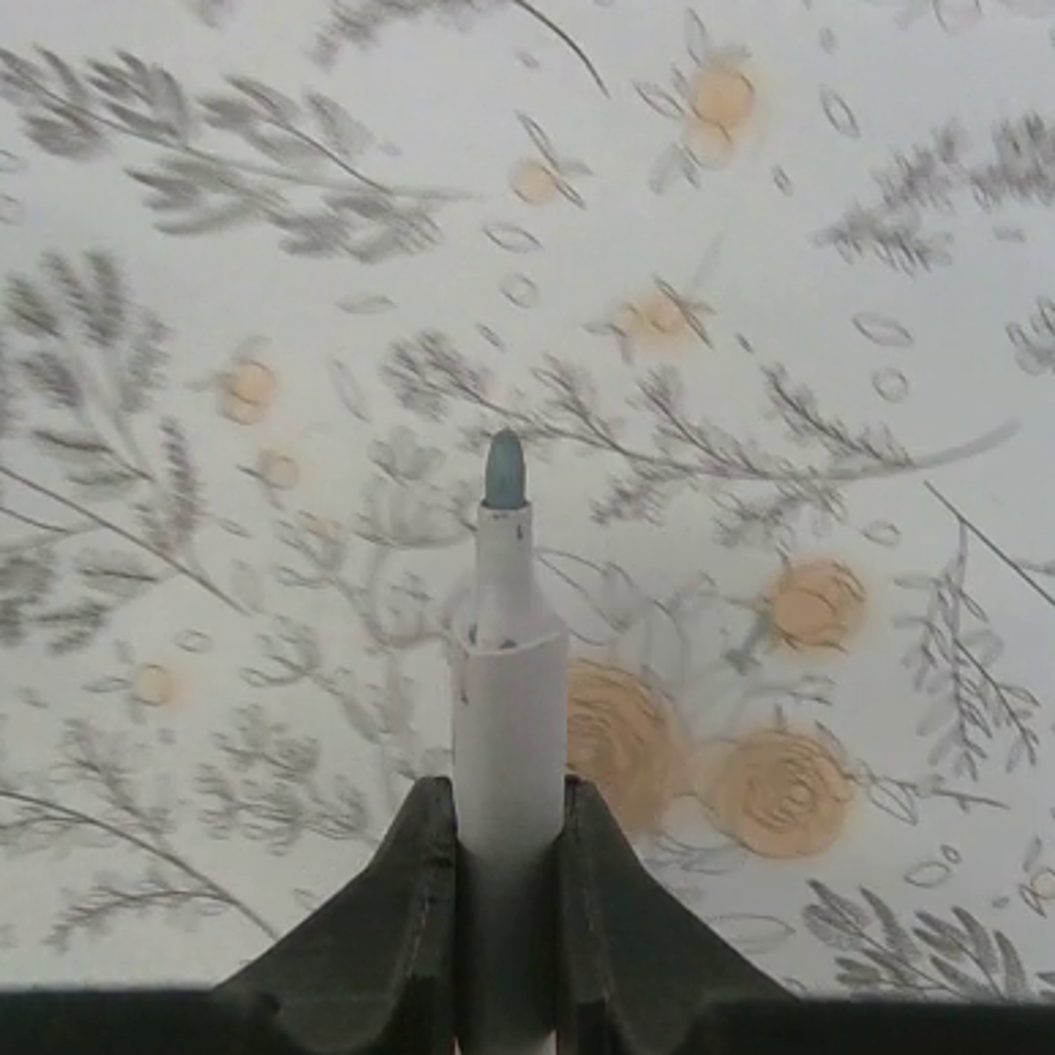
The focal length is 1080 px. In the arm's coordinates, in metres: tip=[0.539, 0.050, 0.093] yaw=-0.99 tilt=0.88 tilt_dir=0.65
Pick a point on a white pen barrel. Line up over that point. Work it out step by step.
White pen barrel: pixel (511, 723)
Where the gripper would land: (514, 803)
Gap right in the picture ≈ 0.003 m
Gap up in the picture ≈ 0.014 m
Picture right, in the arm's axes = (cos(yaw), sin(yaw)) = (cos(-0.99), sin(-0.99)) = (0.549, -0.836)
Picture up, in the arm's axes = (-sin(yaw), cos(yaw)) = (0.836, 0.549)
Move = gap right × picture right + gap up × picture up = 0.003 × (0.549, -0.836) + 0.014 × (0.836, 0.549) = (0.013, 0.005) m
Target = tip + move = (0.539, 0.050) + (0.013, 0.005) = (0.552, 0.055) m
Length of the move = √(0.013² + 0.005²) = 0.014 m
Lined up before moving (within 0.02 m)? 0.014 < 0.02, so yes
